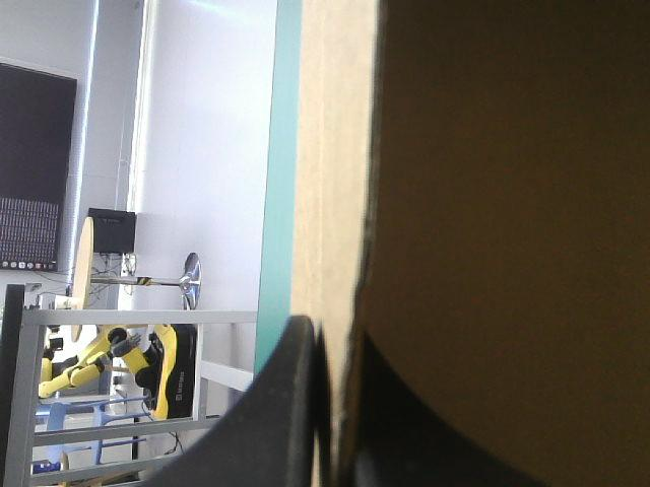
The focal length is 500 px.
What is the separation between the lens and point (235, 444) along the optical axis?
6.7 cm

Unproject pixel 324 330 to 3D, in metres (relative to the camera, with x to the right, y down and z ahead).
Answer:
(0.001, 0.021, 0.095)

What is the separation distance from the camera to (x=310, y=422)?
0.08 m

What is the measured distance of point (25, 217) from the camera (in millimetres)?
3933

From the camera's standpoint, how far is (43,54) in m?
4.05

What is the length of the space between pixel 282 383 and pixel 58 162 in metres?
4.54

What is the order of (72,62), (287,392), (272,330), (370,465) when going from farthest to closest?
1. (72,62)
2. (272,330)
3. (287,392)
4. (370,465)

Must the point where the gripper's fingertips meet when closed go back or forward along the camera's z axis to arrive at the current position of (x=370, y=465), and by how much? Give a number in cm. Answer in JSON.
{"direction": "back", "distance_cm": 5.8}

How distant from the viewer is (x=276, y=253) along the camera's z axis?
1.678ft

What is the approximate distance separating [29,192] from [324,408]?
4.51 meters

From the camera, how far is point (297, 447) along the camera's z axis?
6.7 centimetres

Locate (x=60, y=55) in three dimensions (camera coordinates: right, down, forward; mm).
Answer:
(-2108, -1326, 4110)

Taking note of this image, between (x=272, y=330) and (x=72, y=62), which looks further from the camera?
(x=72, y=62)

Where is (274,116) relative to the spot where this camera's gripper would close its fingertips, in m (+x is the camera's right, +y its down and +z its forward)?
(-0.052, -0.143, 0.423)

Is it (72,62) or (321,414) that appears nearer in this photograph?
(321,414)

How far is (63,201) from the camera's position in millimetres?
4055

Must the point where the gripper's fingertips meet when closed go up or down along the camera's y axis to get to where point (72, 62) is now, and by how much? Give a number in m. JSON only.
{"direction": "up", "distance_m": 1.313}

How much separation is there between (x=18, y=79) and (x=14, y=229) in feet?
3.92

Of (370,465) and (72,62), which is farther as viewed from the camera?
(72,62)

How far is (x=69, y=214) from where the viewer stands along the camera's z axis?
13.273 ft

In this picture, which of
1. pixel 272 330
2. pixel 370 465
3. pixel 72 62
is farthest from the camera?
pixel 72 62

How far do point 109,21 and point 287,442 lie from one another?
495.7 centimetres

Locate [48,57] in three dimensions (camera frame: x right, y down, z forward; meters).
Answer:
(-2.182, -1.295, 4.065)

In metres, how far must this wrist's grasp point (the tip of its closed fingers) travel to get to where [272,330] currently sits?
0.40

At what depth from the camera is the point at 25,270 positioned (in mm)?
3894

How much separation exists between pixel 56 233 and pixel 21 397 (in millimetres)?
3272
